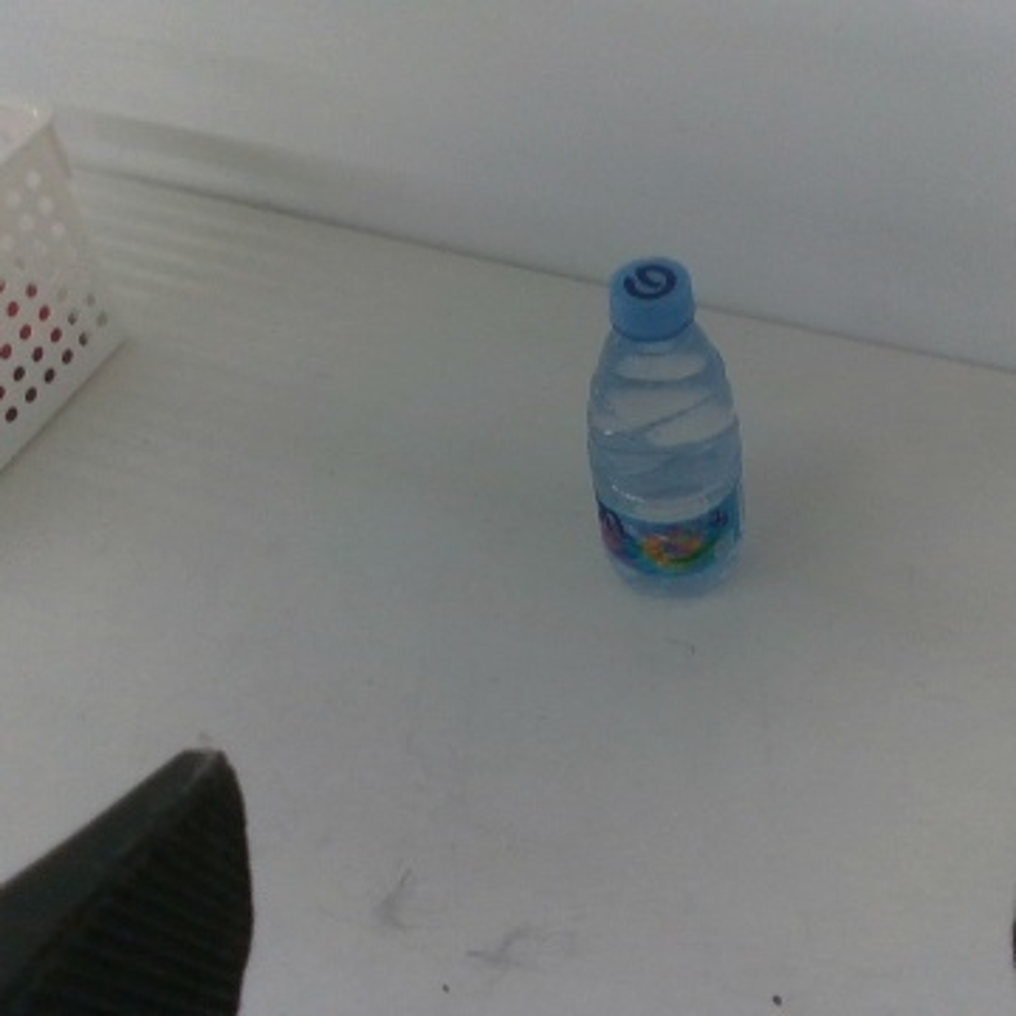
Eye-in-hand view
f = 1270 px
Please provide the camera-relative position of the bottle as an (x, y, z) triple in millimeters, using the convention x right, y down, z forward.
(37, -42, 491)
